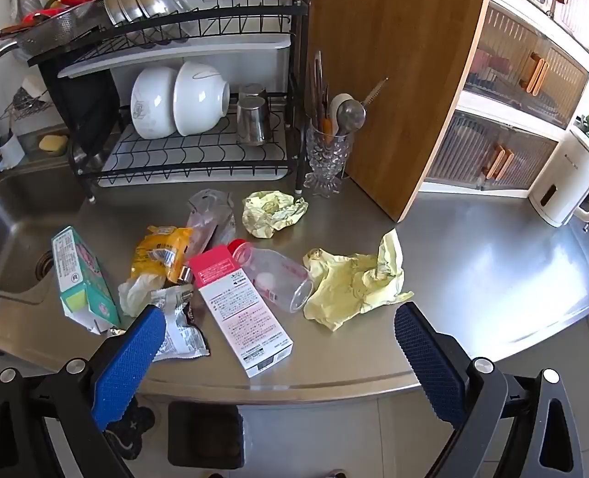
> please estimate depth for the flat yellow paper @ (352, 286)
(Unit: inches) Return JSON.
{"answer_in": 13.8}
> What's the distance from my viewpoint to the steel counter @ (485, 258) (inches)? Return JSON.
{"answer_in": 17.3}
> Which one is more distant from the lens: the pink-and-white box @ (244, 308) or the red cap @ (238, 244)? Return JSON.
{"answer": "red cap"}
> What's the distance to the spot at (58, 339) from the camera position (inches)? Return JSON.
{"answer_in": 11.5}
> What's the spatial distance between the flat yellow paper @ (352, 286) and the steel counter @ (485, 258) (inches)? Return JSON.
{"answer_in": 11.7}
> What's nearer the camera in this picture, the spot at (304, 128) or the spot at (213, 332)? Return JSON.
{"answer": "spot at (213, 332)"}
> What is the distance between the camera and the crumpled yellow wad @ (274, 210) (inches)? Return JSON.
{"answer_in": 16.2}
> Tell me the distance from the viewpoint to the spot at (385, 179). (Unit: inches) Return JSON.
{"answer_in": 17.5}
